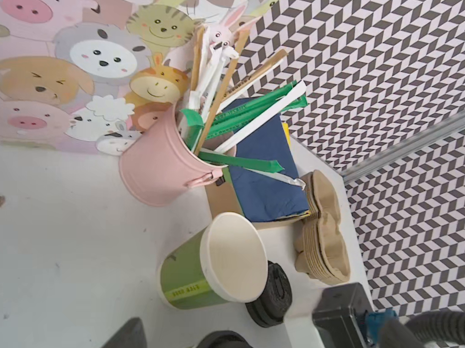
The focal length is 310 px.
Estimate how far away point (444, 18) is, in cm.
61.5
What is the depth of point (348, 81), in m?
0.720
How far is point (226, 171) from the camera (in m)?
0.473
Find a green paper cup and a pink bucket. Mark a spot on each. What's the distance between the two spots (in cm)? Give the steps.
Green paper cup: pixel (215, 271), depth ≈ 29.9 cm
Pink bucket: pixel (160, 170), depth ≈ 34.9 cm
Difference across the image ≈ 11.2 cm
Depth difference = 34.9 - 29.9 = 5.0 cm
Distance = sqrt(difference across the image^2 + depth difference^2) = sqrt(11.2^2 + 5.0^2) = 12.3 cm
